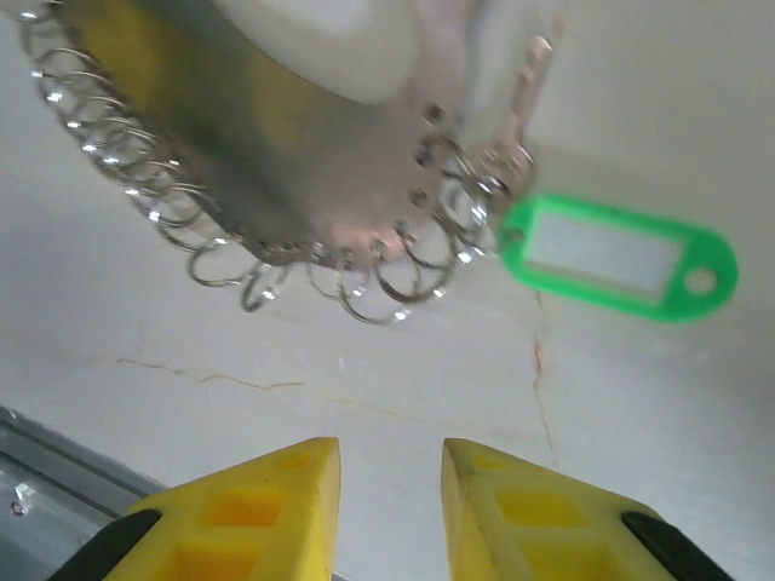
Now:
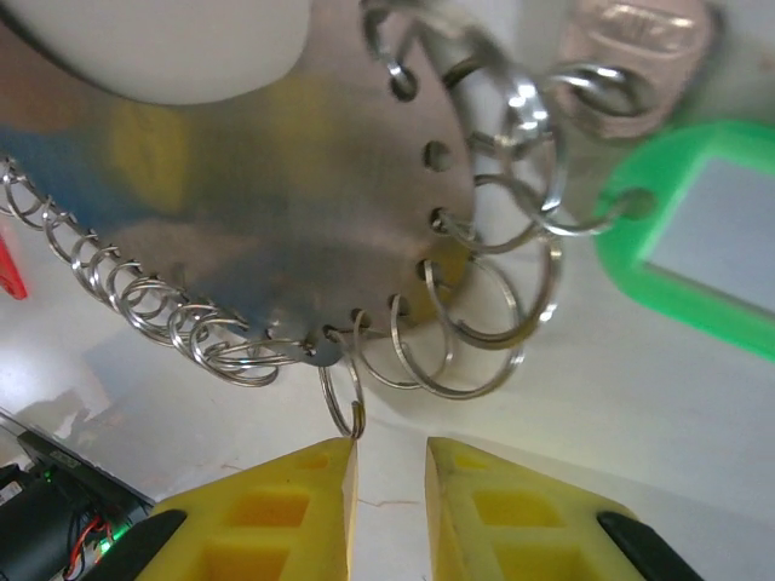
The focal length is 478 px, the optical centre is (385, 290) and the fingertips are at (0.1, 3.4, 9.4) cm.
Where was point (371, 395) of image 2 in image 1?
[285, 291]
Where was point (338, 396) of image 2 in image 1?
[257, 282]
